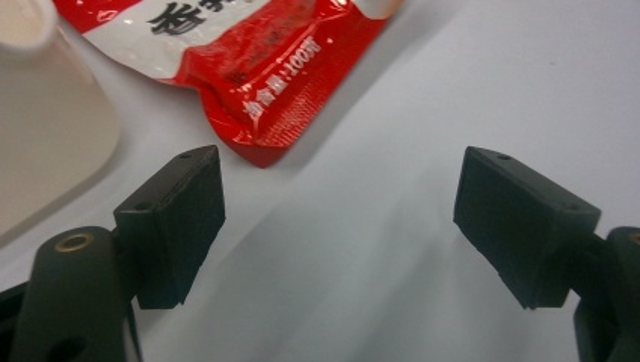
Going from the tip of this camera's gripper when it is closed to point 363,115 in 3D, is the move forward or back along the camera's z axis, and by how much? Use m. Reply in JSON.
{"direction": "forward", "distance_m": 0.031}

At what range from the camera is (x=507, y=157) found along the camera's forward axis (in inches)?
3.64

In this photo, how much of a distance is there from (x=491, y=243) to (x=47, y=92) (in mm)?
130

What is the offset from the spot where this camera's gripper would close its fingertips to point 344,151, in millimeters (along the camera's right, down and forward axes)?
(5, -7, 22)

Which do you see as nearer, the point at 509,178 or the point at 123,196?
the point at 509,178

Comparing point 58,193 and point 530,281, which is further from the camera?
point 58,193

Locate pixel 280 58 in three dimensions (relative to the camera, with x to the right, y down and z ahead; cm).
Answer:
(-1.5, -4.5, 12.0)

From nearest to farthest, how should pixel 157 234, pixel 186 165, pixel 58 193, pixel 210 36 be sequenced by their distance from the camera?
pixel 157 234 → pixel 186 165 → pixel 58 193 → pixel 210 36

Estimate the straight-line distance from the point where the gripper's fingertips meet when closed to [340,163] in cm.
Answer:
2.0

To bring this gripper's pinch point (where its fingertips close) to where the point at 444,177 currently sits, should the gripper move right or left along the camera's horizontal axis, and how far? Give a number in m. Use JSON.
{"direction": "right", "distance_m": 0.042}

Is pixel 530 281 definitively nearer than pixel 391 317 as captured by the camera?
Yes

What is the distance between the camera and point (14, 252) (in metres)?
0.109

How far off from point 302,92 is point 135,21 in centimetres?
10.6

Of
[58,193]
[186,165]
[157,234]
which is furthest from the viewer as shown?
[58,193]

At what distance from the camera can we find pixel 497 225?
0.087 m

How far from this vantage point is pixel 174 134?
13.3cm

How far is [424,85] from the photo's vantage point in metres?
0.147

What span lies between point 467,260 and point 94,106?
134 millimetres

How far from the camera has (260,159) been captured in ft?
0.402

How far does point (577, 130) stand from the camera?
0.136 m

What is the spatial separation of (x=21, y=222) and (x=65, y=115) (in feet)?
0.151

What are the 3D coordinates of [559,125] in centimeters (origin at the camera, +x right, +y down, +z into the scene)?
(10.1, -2.3, 13.7)

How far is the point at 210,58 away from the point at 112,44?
0.204ft

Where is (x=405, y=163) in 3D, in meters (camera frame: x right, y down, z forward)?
(0.033, -0.007, 0.127)

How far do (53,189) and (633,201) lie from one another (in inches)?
8.24

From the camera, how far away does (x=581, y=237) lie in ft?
0.229

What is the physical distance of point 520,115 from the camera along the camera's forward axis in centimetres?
13.9
